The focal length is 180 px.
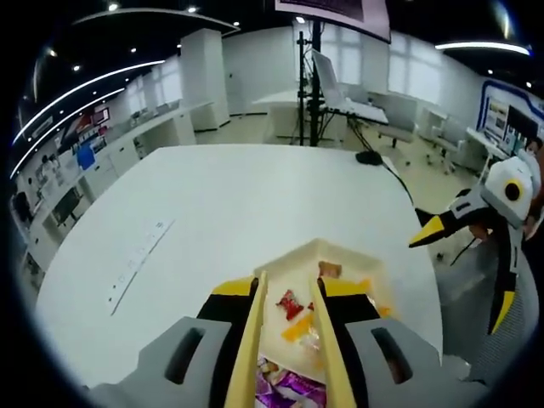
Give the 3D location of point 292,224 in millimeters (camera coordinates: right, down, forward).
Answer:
(15, 47, 357)

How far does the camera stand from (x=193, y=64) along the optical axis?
2689mm

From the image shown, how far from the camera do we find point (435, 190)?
160.8cm

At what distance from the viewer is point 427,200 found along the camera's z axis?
1.50m

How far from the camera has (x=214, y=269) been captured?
11.01 inches

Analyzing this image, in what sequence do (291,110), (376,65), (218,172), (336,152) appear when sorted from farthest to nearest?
(376,65) → (291,110) → (336,152) → (218,172)

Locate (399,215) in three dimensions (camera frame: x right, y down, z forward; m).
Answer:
(0.264, 0.033, 0.356)

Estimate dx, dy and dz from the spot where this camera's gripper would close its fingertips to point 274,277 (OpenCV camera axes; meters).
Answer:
(-0.015, 0.066, 0.133)

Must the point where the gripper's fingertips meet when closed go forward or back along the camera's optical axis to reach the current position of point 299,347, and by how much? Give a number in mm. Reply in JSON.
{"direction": "forward", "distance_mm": 40}

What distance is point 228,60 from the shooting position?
3.36m

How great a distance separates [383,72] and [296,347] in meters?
4.77

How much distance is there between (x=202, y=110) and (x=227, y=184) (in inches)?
150.60

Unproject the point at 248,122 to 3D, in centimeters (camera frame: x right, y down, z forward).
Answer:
(-85.1, -181.9, 382.6)

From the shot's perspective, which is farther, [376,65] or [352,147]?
[376,65]

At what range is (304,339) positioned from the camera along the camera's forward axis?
0.17 m

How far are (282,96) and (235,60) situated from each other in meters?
2.68

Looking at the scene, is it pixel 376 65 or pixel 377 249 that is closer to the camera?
pixel 377 249

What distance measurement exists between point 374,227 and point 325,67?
0.72 meters

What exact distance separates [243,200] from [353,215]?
0.837 feet

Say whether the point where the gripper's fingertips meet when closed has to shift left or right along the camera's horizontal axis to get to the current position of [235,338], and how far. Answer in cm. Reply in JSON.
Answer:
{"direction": "left", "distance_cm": 1.7}

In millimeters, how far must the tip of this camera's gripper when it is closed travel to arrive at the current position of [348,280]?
177

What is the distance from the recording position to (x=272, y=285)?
251 mm

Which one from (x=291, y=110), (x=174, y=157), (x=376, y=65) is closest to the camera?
(x=174, y=157)

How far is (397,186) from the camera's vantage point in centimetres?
44.4

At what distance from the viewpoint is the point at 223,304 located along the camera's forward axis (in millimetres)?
73

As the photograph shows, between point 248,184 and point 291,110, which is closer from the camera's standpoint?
point 248,184

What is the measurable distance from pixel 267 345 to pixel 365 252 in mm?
225
